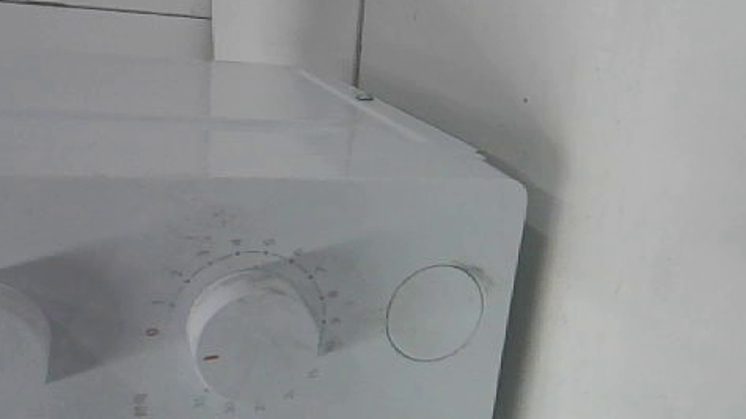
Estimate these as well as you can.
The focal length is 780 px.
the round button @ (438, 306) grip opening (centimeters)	4
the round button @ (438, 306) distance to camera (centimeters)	27
